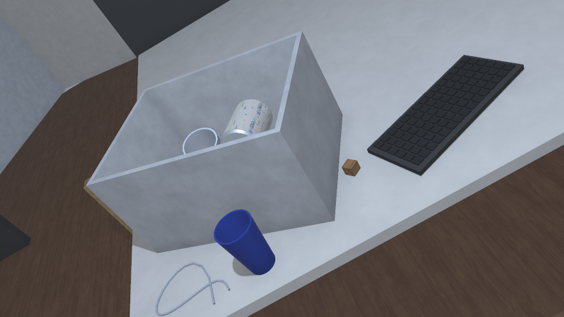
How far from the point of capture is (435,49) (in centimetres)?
103.1

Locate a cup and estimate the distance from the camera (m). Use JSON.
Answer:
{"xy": [248, 244], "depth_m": 0.735}

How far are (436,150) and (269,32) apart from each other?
895 millimetres

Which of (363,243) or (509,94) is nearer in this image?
(363,243)

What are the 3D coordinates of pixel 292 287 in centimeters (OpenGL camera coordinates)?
(1.8, -21.6, -76.6)

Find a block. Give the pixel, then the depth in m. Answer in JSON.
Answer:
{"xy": [350, 167], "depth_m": 0.849}

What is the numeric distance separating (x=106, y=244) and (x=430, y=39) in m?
2.204

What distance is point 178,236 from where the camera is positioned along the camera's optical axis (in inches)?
35.82

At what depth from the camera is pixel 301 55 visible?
84.7cm

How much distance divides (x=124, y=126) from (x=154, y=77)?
32.04 inches

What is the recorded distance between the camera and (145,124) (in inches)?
39.65

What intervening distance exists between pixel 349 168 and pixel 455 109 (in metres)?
0.222

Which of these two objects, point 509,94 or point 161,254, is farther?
point 161,254

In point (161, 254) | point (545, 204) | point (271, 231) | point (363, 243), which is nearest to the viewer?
point (363, 243)

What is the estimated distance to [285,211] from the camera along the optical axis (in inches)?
31.71

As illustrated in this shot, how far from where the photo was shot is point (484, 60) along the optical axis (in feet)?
2.960

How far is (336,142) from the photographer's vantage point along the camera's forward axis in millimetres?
927

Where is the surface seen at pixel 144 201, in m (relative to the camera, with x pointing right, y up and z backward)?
(-0.255, -0.079, -0.843)

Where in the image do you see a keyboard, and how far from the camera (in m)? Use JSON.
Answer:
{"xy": [444, 112], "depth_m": 0.849}

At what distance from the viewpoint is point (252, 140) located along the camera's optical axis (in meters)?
0.697
